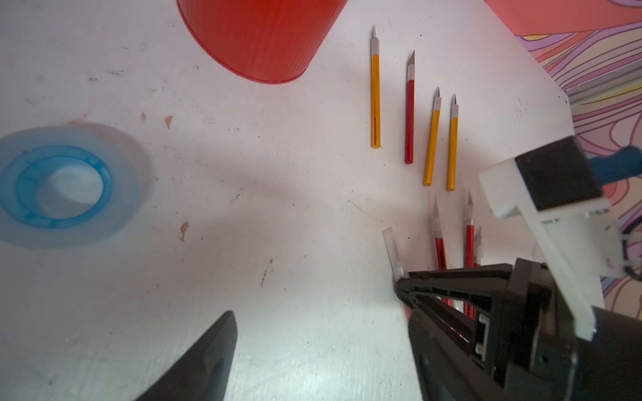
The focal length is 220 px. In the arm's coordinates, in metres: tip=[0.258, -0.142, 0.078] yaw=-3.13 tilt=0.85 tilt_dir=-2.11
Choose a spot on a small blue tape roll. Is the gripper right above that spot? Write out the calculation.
Small blue tape roll: pixel (63, 149)
Going straight down, the gripper lands at: (273, 298)
Gap right in the image ≈ -0.105 m
Gap up in the image ≈ 0.070 m
Image right, in the arm's axes = (cos(yaw), sin(yaw)) = (cos(-3.13), sin(-3.13)) = (-1.000, -0.012)
Image up, in the arm's axes = (-sin(yaw), cos(yaw)) = (0.012, -1.000)
Move = gap right × image right + gap up × image up = -0.105 × (-1.000, -0.012) + 0.070 × (0.012, -1.000) = (0.106, -0.069) m
Target = tip + move = (0.258, -0.142) + (0.106, -0.069) = (0.364, -0.211) m
Length of the move = √(0.106² + (-0.069)²) = 0.126 m
Lined up (within 0.02 m)? 0.126 ≥ 0.02, so no
